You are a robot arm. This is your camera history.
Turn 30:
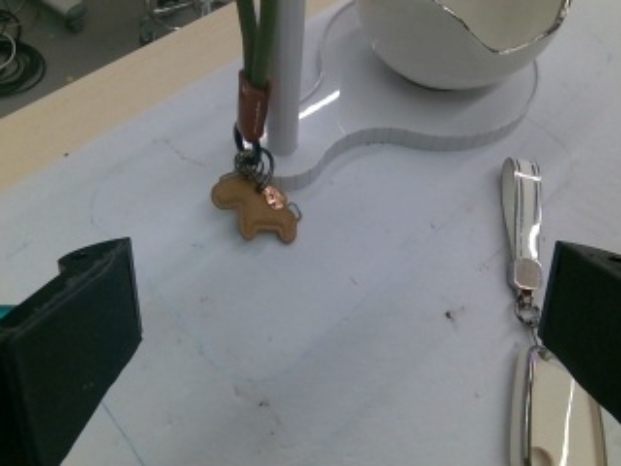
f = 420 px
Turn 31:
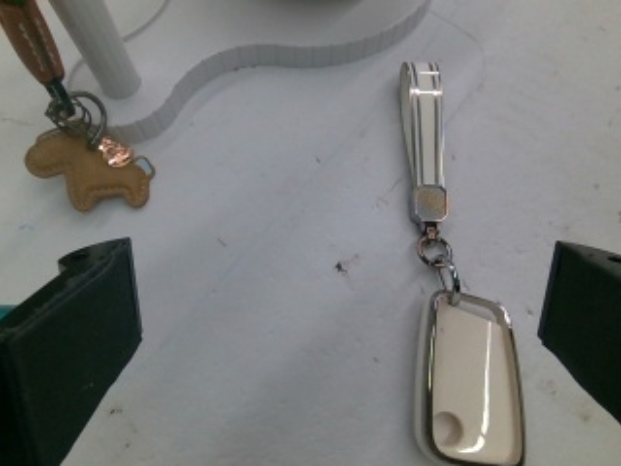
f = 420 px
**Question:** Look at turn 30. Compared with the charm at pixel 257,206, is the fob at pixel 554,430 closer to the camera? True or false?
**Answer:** True.

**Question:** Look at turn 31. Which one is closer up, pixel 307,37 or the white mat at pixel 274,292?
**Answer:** The white mat at pixel 274,292 is in front.

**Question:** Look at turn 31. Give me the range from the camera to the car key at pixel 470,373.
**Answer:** The car key at pixel 470,373 sits about 172 mm away.

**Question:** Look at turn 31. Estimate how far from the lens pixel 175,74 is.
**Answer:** The depth is 218 mm.

